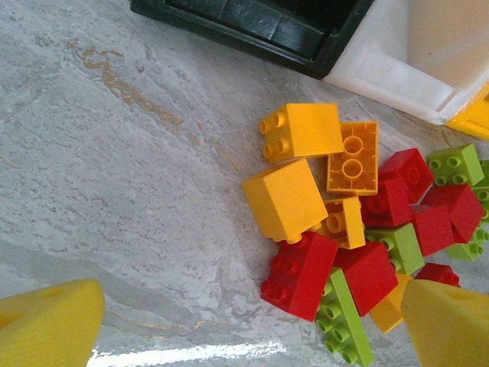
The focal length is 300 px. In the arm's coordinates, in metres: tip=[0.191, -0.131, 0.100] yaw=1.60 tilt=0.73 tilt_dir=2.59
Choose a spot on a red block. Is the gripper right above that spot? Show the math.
Red block: at (294, 284)
Spot straight below the gripper: (183, 264)
Gap right in the picture ~ 0.057 m
Gap up in the picture ~ -0.011 m
Picture right, in the arm's axes = (cos(yaw), sin(yaw)) = (cos(1.60), sin(1.60)) = (-0.029, 1.000)
Picture up, in the arm's axes = (-sin(yaw), cos(yaw)) = (-1.000, -0.029)
Move = gap right * picture right + gap up * picture up = 0.057 * (-0.029, 1.000) + (-0.011) * (-1.000, -0.029) = (0.009, 0.057) m
Target = tip + move = (0.191, -0.131) + (0.009, 0.057) = (0.200, -0.074) m
Length of the move = sqrt(0.009**2 + 0.057**2) = 0.058 m
Lined up (within 0.02 m)? 0.058 >= 0.02, so no
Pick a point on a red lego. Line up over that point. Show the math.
Red lego: at (406, 164)
Spot straight below the gripper: (183, 264)
Gap right in the picture ~ 0.164 m
Gap up in the picture ~ 0.069 m
Picture right, in the arm's axes = (cos(yaw), sin(yaw)) = (cos(1.60), sin(1.60)) = (-0.029, 1.000)
Picture up, in the arm's axes = (-sin(yaw), cos(yaw)) = (-1.000, -0.029)
Move = gap right * picture right + gap up * picture up = 0.164 * (-0.029, 1.000) + 0.069 * (-1.000, -0.029) = (-0.074, 0.162) m
Target = tip + move = (0.191, -0.131) + (-0.074, 0.162) = (0.117, 0.031) m
Length of the move = sqrt((-0.074)**2 + 0.162**2) = 0.178 m
Lined up to begin with (within 0.02 m)? 0.178 >= 0.02, so no
